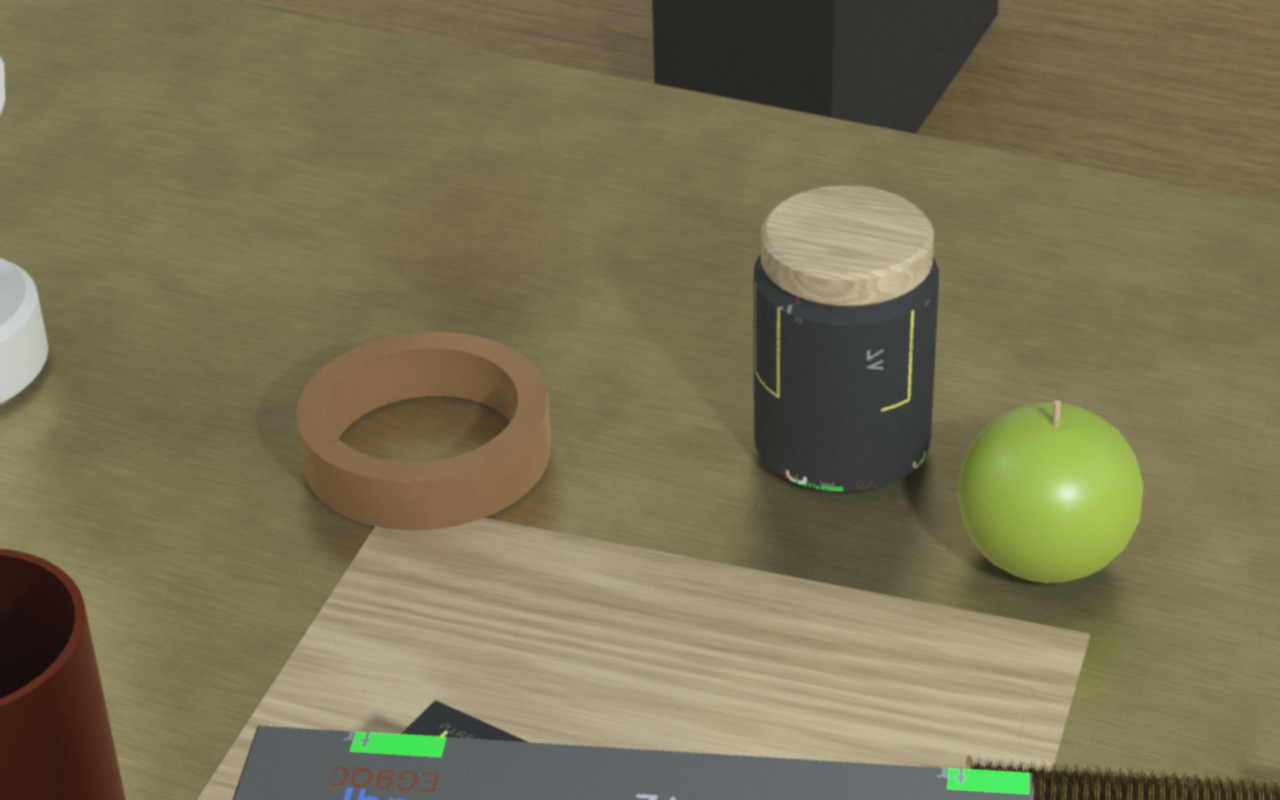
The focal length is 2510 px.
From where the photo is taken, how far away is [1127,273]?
3.598ft

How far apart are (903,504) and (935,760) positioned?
5.55 inches

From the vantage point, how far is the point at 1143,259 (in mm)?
1105

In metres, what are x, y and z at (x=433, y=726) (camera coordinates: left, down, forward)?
(0.068, 0.108, 0.831)

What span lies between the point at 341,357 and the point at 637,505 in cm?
14.0

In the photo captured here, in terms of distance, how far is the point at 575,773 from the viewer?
559mm

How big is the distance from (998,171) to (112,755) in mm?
546

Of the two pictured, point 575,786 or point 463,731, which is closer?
point 575,786

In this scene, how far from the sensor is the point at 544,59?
9.668 ft

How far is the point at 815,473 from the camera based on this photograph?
968 millimetres

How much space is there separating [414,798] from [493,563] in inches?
15.57

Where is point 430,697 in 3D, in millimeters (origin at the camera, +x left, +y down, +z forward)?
(74, 106, 890)

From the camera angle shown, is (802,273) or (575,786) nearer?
(575,786)

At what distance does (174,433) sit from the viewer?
1022mm

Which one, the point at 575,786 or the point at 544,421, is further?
the point at 544,421

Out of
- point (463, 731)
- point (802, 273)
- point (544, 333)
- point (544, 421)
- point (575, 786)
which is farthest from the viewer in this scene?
point (544, 333)

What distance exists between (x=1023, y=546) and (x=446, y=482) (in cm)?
21.9

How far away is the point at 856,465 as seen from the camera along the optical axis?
0.963 m

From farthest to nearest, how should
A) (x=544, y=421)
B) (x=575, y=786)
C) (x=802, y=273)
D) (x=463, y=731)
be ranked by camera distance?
(x=544, y=421)
(x=802, y=273)
(x=463, y=731)
(x=575, y=786)

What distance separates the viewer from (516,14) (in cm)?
304.0

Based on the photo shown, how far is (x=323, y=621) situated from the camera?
92.5cm

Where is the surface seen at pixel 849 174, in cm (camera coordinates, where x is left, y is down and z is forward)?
(-9.8, -10.5, 117.0)

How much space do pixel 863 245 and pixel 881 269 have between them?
0.017 m
